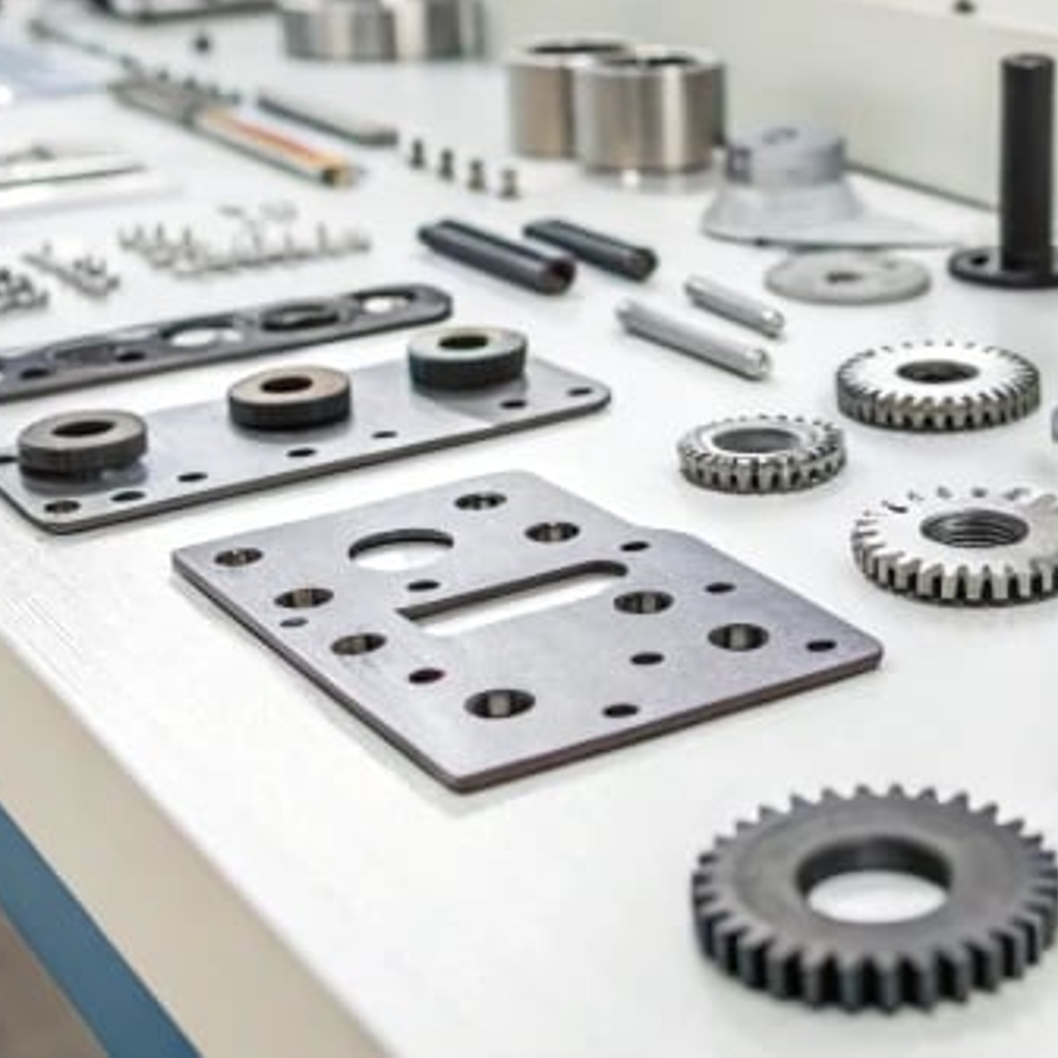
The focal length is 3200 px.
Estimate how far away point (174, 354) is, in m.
1.10
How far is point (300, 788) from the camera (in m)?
0.78
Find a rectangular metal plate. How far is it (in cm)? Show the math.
Location: (521, 625)
Endpoints: (174, 562), (880, 656)
Apparent span = √((880 − 174)² + (656 − 562)²) = 712 px
True span ≈ 19.1 cm
Distance = focal length × true span / apparent span = 3200 × 19.1 / 712 = 85.8 cm
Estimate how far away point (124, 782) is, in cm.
78.4
